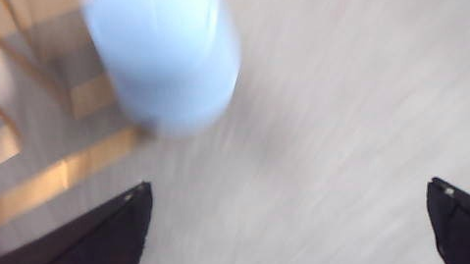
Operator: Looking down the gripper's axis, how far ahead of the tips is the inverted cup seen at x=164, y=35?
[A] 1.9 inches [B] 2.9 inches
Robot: B
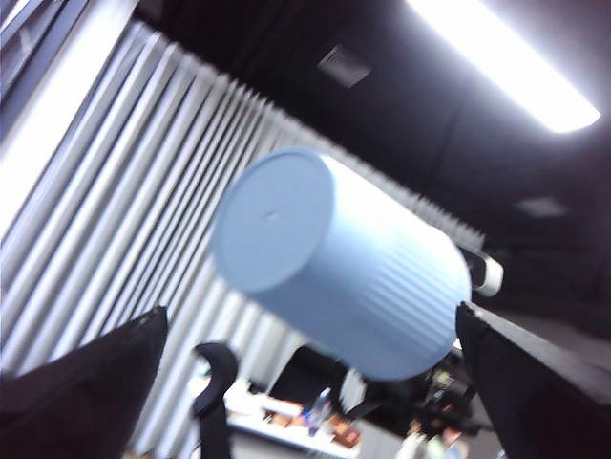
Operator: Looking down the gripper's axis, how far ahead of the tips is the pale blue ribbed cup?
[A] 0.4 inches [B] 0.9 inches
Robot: A
